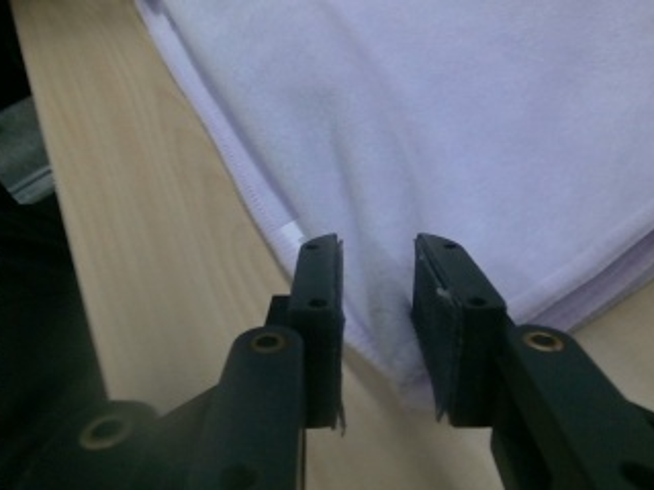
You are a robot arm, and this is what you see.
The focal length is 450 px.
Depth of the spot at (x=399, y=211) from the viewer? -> 163 mm
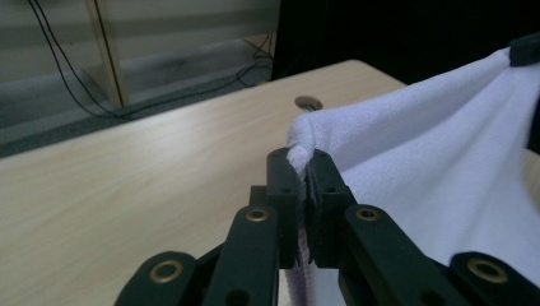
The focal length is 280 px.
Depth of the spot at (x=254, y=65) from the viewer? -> 1975 mm
